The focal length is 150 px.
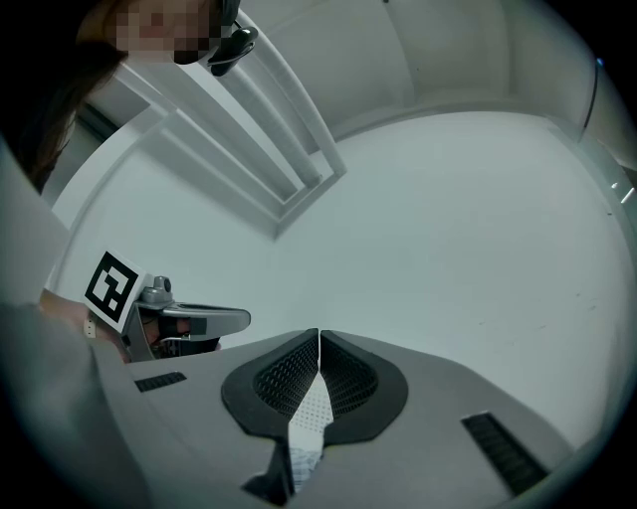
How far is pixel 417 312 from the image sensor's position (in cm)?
44.4

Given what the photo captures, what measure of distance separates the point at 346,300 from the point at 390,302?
173 mm

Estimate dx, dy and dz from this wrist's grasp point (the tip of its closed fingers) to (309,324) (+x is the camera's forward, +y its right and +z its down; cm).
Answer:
(53.1, -4.0, 26.3)

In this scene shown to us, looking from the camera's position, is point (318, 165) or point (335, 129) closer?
point (318, 165)

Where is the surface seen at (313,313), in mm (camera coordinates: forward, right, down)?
(645, -29, 266)

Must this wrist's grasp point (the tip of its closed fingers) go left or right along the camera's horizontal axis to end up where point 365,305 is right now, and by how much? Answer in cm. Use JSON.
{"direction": "right", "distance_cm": 18.4}

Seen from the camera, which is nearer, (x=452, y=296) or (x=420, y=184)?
(x=452, y=296)

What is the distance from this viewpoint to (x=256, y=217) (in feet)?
2.97

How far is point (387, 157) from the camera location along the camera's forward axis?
796mm

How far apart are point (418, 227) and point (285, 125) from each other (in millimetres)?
863

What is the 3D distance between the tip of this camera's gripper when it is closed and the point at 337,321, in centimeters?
52.9

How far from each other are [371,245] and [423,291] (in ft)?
0.92

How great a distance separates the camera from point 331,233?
0.78 metres

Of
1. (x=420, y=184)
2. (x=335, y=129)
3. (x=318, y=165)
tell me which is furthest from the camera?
(x=335, y=129)

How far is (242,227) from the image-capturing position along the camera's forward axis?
0.80 meters

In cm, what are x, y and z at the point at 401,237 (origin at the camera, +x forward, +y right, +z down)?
(57.9, 34.1, -7.1)

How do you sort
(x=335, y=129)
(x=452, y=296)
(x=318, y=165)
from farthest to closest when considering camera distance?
(x=335, y=129), (x=318, y=165), (x=452, y=296)

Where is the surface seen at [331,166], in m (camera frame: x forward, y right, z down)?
(0.892, 0.080, -0.568)

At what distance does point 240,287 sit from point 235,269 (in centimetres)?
9.8

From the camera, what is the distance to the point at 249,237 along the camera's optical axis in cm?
83.8

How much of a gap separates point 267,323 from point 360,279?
21.23 inches

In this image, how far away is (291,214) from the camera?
102.6cm

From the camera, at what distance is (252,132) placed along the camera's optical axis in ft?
2.36

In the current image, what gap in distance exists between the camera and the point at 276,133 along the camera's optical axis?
69.6cm

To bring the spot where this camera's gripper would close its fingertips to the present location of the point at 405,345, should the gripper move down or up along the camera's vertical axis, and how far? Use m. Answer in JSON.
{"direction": "down", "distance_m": 0.255}

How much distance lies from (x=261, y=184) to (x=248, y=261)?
55.5cm

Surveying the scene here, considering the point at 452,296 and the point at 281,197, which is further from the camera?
the point at 281,197
